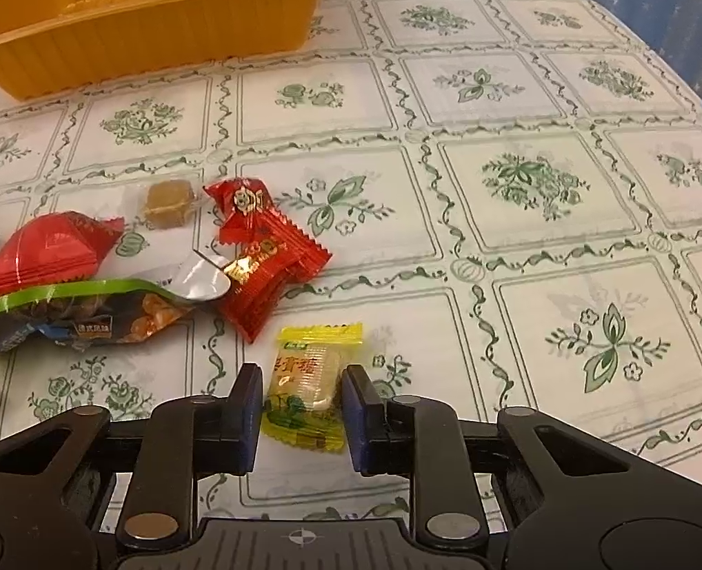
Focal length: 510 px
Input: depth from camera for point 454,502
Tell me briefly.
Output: 6.5 cm from the camera.
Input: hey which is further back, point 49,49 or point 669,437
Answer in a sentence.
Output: Point 49,49 sits farther back.
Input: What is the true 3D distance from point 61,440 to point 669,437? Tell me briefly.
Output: roughly 18.9 cm
